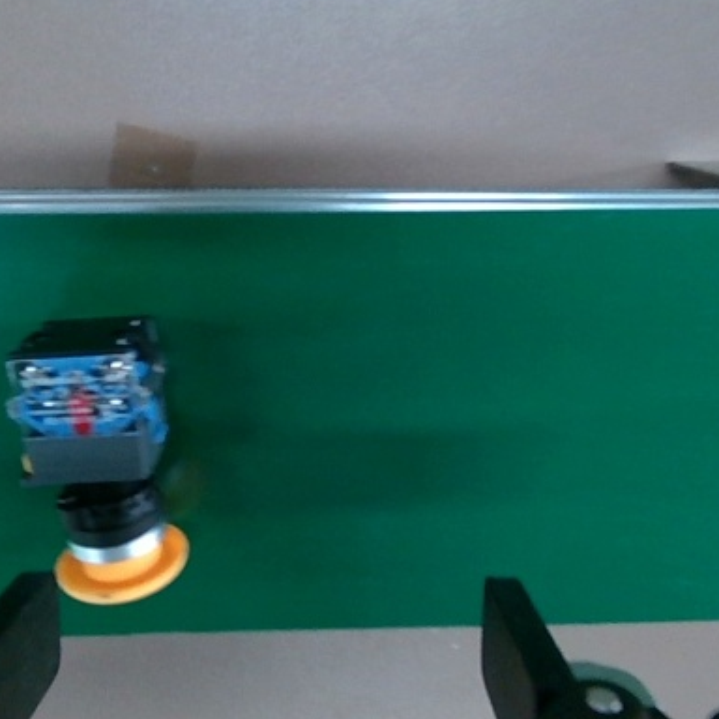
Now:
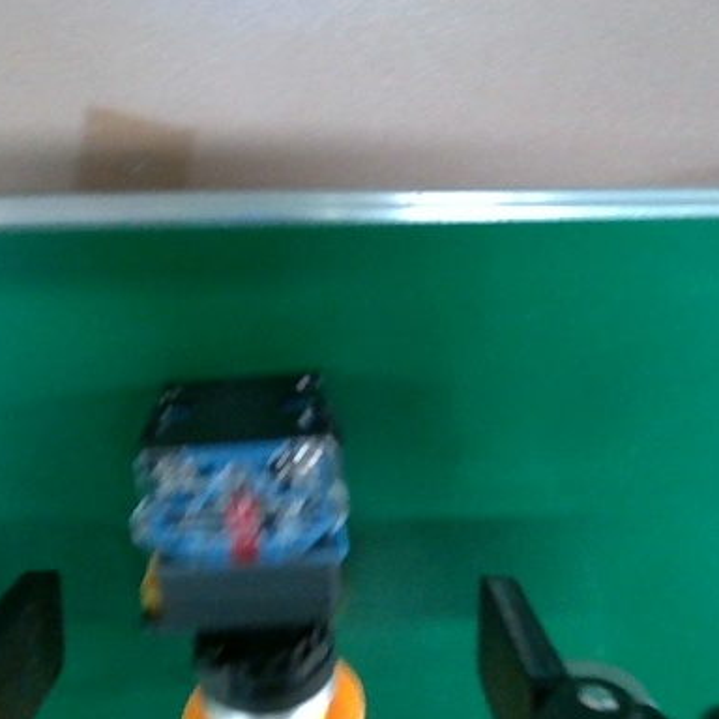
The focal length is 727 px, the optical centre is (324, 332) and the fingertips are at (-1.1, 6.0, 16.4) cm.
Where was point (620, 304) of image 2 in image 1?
[493, 273]
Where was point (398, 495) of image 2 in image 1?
[325, 412]
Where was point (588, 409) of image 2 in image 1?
[474, 349]
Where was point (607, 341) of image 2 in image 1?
[486, 300]
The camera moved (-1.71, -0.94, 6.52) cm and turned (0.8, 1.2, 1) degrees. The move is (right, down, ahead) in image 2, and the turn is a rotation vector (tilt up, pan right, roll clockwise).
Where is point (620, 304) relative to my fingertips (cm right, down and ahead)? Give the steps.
In image 1: (493, 273)
Lens distortion: small
With the camera's turn undone = (493, 273) rotated by (-0.8, -1.2, -1) degrees = (476, 281)
Parallax in x = 476 - 620 = -144 px
Pixels from centre = 476 - 324 = 152 px
Depth = (focal length * move right - pixels from centre * move ahead) / parallax = (727 * (-1.71) - 152 * 6.52) / (-144) = (-1243.17 - 991.04) / (-144) = -2234.21 / (-144) = 15.5 cm
Right of the camera = (x - centre x) * depth / focal length = (620 - 324) * 15.5 / 727 = 6.3 cm
Down from the camera = (y - centre y) * depth / focal length = (304 - 332) * 15.5 / 727 = -0.6 cm
Offset = (right, down, depth) - fingertips = (6.3, -0.6, 15.5) - (-1.1, 6.0, 16.4) = (7.4, -6.6, -0.9) cm
If I closed now, would that point be between the fingertips? no
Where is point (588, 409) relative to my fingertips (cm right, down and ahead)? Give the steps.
In image 1: (474, 349)
Lens distortion: small
With the camera's turn undone = (474, 349) rotated by (-0.8, -1.2, -1) degrees = (459, 357)
Parallax in x = 459 - 588 = -129 px
Pixels from centre = 459 - 324 = 135 px
Depth = (focal length * move right - pixels from centre * move ahead) / parallax = (727 * (-1.71) - 135 * 6.52) / (-129) = (-1243.17 - 880.2) / (-129) = -2123.37 / (-129) = 16.5 cm
Right of the camera = (x - centre x) * depth / focal length = (588 - 324) * 16.5 / 727 = 6.0 cm
Down from the camera = (y - centre y) * depth / focal length = (409 - 332) * 16.5 / 727 = 1.7 cm
Offset = (right, down, depth) - fingertips = (6.0, 1.7, 16.5) - (-1.1, 6.0, 16.4) = (7.1, -4.3, 0.1) cm
If I closed now, would that point be between the fingertips? no
